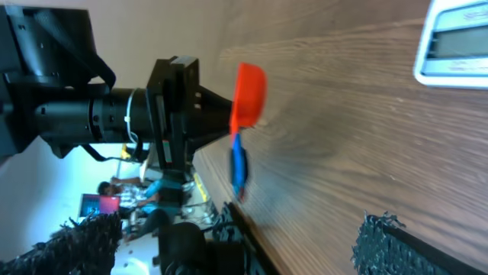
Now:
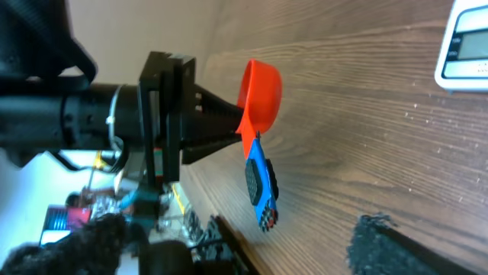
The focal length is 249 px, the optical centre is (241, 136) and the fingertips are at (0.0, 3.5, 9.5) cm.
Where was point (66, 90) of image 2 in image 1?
[93, 95]
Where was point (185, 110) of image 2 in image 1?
[186, 108]
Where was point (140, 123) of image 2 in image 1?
[150, 121]
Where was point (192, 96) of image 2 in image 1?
[193, 96]
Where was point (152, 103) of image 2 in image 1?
[158, 105]
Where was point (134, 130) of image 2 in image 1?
[146, 126]
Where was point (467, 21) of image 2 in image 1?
[444, 21]
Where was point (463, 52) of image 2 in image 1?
[440, 50]
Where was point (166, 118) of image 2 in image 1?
[170, 116]
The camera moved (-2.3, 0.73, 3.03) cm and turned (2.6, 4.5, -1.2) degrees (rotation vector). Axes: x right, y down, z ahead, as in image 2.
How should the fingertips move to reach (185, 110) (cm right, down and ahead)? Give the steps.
In image 1: (186, 108)
Lens distortion: small
Without the rotation = (186, 108) rotated by (-2.6, -4.5, 1.2) degrees = (166, 118)
Disparity in x = 166 - 185 = -19 px
Pixels from centre = 166 - 241 = -75 px
Depth = (focal length * move right - pixels from centre * move ahead) / disparity = (249 * (-2.3) - (-75) * 3.03) / (-19) = (-572.7 - (-227.25)) / (-19) = -345.45 / (-19) = 18.2 cm
Right of the camera = (x - centre x) * depth / focal length = (185 - 241) * 18.2 / 249 = -4.1 cm
Down from the camera = (y - centre y) * depth / focal length = (110 - 136) * 18.2 / 249 = -1.9 cm
Offset = (right, down, depth) - fingertips = (-4.1, -1.9, 18.2) - (0.0, 3.5, 9.5) = (-4.1, -5.4, 8.7) cm
Would the fingertips close on that exact spot? no
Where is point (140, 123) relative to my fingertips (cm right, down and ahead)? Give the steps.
In image 1: (150, 121)
Lens distortion: small
Without the rotation = (150, 121) rotated by (-2.6, -4.5, 1.2) degrees = (128, 130)
Disparity in x = 128 - 140 = -12 px
Pixels from centre = 128 - 241 = -113 px
Depth = (focal length * move right - pixels from centre * move ahead) / disparity = (249 * (-2.3) - (-113) * 3.03) / (-12) = (-572.7 - (-342.39)) / (-12) = -230.31 / (-12) = 19.2 cm
Right of the camera = (x - centre x) * depth / focal length = (140 - 241) * 19.2 / 249 = -7.8 cm
Down from the camera = (y - centre y) * depth / focal length = (123 - 136) * 19.2 / 249 = -1.0 cm
Offset = (right, down, depth) - fingertips = (-7.8, -1.0, 19.2) - (0.0, 3.5, 9.5) = (-7.8, -4.5, 9.7) cm
Would the fingertips close on that exact spot? no
